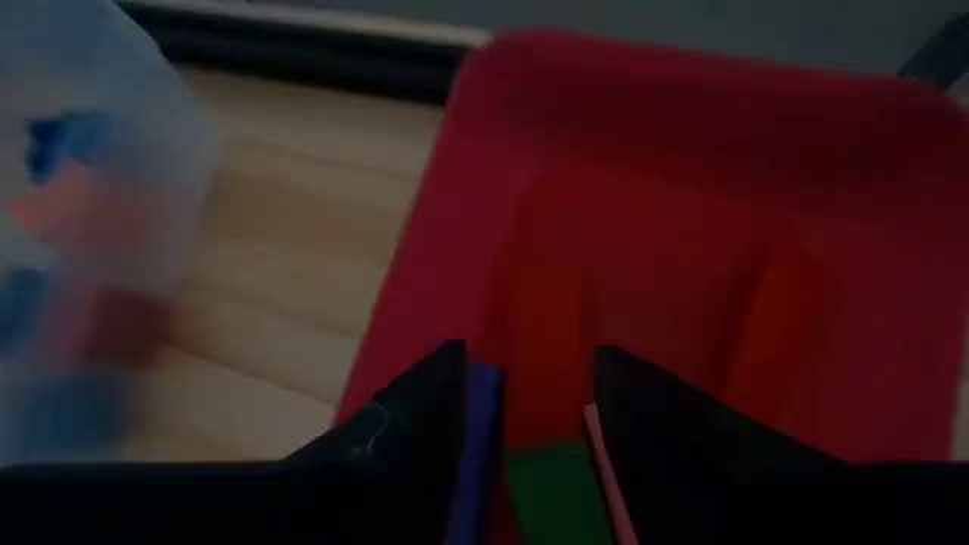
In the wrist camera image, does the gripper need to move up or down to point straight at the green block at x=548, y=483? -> Down.
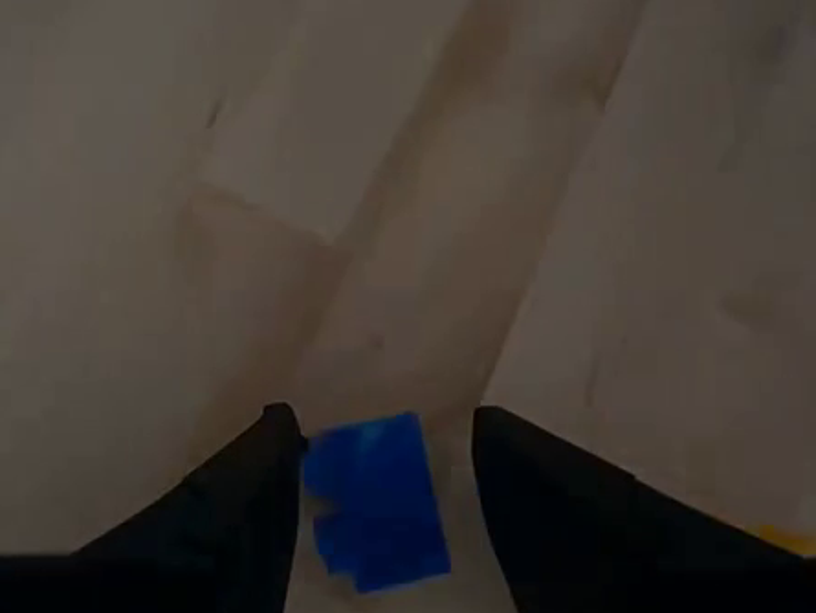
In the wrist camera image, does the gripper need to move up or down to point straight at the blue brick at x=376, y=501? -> Down.
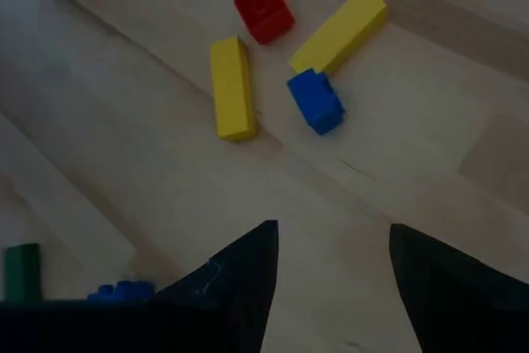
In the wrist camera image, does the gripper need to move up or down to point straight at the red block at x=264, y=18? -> Up.
